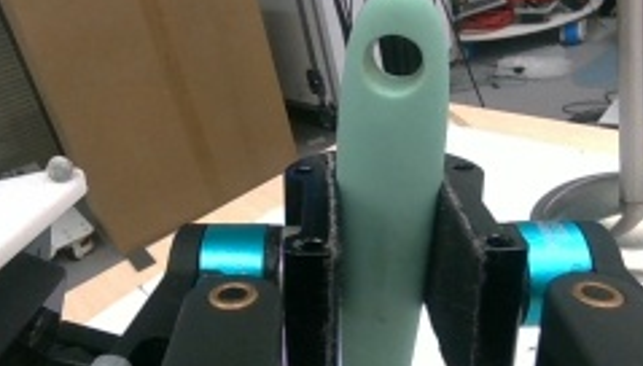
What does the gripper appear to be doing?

It seems to be holding an object upright between its jaws.

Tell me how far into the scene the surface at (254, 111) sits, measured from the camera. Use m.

about 2.03 m

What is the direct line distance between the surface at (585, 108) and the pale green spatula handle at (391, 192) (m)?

about 2.34 m

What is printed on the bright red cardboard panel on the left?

The panel is brown, with no visible print.

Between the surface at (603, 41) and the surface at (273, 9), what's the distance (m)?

about 1.62 m

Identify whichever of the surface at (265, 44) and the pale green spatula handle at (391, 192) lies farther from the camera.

the surface at (265, 44)

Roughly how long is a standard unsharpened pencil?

About 19 cm (7.5 inches).

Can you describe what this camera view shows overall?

A gripper with black jaws and shiny teal parts holds a pale green handle-like object with a hole near its top. Behind it are a white table with a light wooden edge and a large brown cardboard panel. Cluttered equipment and cables can be seen further back in the room.

